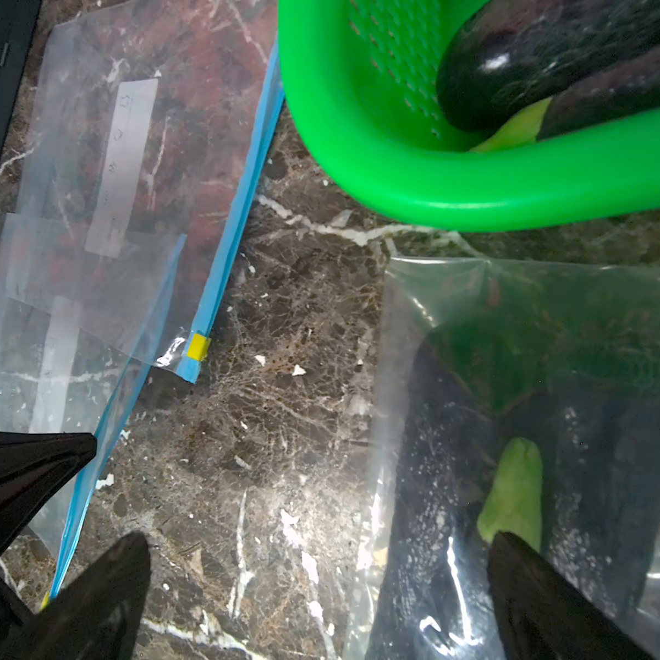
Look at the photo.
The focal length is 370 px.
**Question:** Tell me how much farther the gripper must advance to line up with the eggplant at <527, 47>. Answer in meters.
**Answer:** 0.096 meters

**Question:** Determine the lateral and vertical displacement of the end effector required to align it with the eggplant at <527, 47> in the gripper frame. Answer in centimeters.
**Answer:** 7.2 centimeters to the right / 11.5 centimeters up

